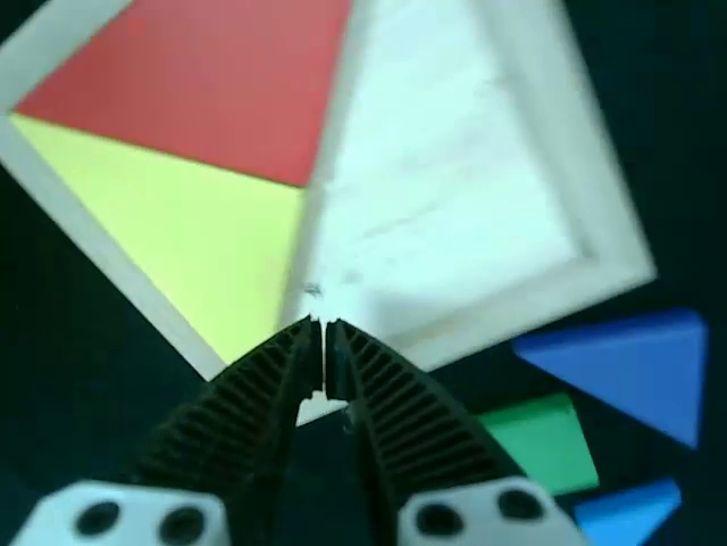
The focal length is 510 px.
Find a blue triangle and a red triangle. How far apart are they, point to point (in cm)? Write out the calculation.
Blue triangle: at (640, 364), depth ≈ 14.9 cm
Red triangle: at (218, 82), depth ≈ 11.7 cm
Gap across the image ≈ 13.2 cm
Depth gap = 14.9 - 11.7 = 3.2 cm
Straight-line distance = √(gap across the image² + depth gap²) = √(13.2² + 3.2²) = 13.6 cm
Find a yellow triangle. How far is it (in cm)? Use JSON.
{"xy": [208, 230], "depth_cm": 13.6}
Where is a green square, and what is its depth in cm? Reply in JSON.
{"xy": [539, 431], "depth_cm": 16.6}
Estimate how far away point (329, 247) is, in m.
0.140
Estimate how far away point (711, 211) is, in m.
0.132
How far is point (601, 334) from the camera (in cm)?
14.8
